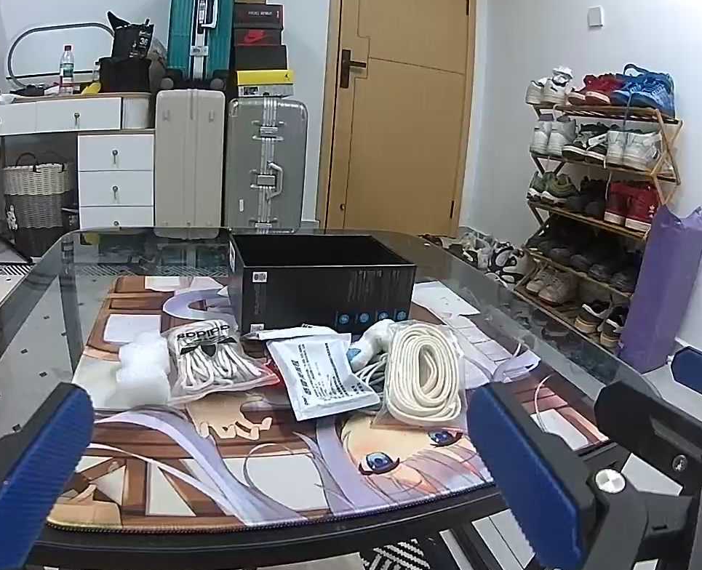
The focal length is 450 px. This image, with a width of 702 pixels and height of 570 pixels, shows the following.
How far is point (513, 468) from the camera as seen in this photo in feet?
0.296

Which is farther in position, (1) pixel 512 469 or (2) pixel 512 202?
(2) pixel 512 202

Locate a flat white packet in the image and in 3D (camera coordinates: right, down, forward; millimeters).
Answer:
(321,376), at (-21, 69, 332)

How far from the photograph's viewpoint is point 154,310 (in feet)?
1.448

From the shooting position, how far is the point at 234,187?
1.814 metres

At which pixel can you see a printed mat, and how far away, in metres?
(211, 470), 0.248 metres

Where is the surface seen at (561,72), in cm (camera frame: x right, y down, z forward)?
(91.7, -85.4, 157.3)

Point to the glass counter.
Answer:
[8,346]

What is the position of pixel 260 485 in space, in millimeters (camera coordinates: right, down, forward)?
(-50, 120, 244)

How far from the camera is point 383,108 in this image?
239.2 centimetres

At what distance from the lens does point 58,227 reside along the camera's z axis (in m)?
1.687

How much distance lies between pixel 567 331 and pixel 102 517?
0.537 metres

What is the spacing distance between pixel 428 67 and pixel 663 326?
189.8 cm

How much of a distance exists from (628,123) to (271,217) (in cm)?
150.7

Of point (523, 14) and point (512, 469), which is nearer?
point (512, 469)

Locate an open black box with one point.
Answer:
(321, 281)

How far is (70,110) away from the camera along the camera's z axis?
4.813ft

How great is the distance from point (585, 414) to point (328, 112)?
2.238 meters

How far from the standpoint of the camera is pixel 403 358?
0.340 meters

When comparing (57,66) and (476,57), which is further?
(476,57)

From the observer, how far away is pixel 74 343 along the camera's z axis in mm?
358
